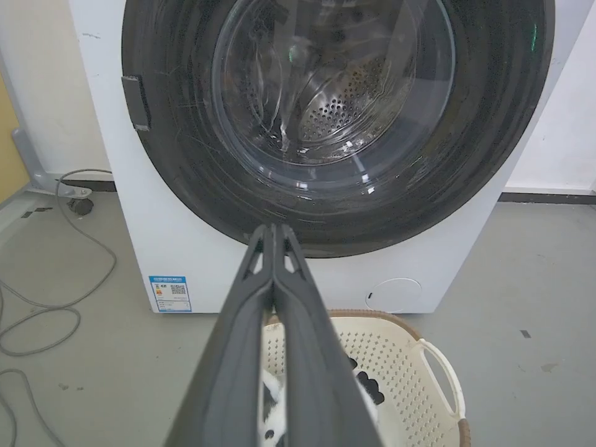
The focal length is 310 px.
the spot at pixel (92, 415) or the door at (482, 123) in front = door at (482, 123)
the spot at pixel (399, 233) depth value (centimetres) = 47.9
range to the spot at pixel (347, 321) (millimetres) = 526
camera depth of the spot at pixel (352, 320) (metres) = 0.528
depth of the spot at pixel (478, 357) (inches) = 25.6
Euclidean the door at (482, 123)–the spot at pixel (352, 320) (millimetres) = 353
